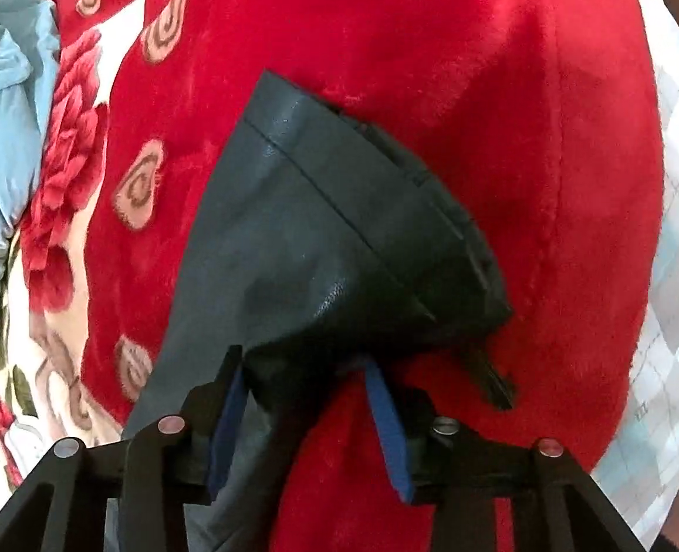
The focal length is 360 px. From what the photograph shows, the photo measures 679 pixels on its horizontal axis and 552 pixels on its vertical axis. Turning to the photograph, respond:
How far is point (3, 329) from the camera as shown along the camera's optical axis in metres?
0.36

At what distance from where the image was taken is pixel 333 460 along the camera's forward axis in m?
0.12

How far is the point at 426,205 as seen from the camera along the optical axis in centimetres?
8.9

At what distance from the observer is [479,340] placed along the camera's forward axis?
0.10 metres

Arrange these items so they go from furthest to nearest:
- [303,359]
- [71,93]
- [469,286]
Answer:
[71,93] → [303,359] → [469,286]

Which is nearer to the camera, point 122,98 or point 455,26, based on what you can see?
point 455,26

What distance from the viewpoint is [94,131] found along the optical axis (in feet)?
0.66

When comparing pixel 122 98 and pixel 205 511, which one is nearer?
pixel 205 511

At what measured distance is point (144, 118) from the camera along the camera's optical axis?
0.17 m

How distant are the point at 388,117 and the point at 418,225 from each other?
4.0cm

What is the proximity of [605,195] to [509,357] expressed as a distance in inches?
2.22

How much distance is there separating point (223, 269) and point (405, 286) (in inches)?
2.52

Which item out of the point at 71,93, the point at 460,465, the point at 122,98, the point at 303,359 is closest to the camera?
the point at 460,465

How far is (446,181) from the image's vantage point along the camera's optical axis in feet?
0.34

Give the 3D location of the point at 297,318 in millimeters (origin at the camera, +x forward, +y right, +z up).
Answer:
(104, -12, -12)

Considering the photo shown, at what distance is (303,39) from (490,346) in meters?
0.12

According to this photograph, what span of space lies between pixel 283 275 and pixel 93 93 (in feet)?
0.79

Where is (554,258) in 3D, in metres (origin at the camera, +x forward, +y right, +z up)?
(0.093, 0.063, 0.004)

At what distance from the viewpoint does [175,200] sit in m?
0.16

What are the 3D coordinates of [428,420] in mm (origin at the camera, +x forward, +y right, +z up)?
(79, 21, -34)

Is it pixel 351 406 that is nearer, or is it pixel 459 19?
pixel 459 19

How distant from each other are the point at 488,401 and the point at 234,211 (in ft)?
0.34

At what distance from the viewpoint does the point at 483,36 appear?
0.09 m
